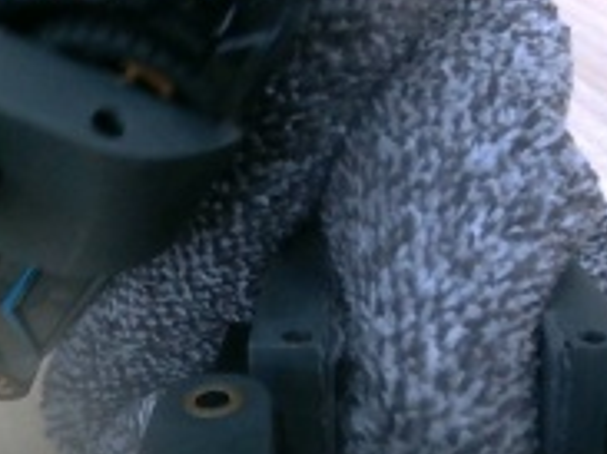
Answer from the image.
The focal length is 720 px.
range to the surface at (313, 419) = 2.9 inches.
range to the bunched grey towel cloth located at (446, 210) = 3.1 inches.
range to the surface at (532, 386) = 3.0 inches.
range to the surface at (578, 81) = 8.2 inches.
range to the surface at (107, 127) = 2.5 inches.
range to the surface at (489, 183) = 3.1 inches.
